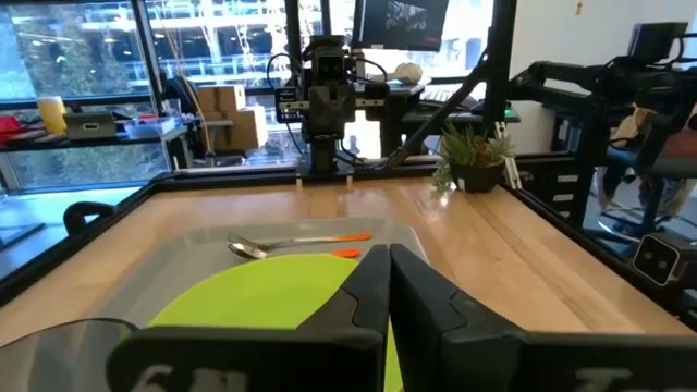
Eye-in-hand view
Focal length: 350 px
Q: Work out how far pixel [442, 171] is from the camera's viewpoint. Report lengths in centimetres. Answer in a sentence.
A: Along the camera's viewing axis, pixel [442, 171] is 70.1 cm out.
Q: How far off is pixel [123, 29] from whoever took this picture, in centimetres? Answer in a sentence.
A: The range from the camera to pixel [123, 29] is 294.4 cm.
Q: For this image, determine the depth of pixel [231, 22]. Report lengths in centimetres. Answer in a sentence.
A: The range from the camera to pixel [231, 22] is 296.9 cm.
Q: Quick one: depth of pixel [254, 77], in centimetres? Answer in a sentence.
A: From where the picture was taken, pixel [254, 77] is about 312.2 cm away.
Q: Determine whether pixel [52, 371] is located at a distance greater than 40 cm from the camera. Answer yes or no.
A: No
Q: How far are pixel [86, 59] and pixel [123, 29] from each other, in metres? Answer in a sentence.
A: The vector from pixel [86, 59] to pixel [123, 29] has a length of 0.428 m.
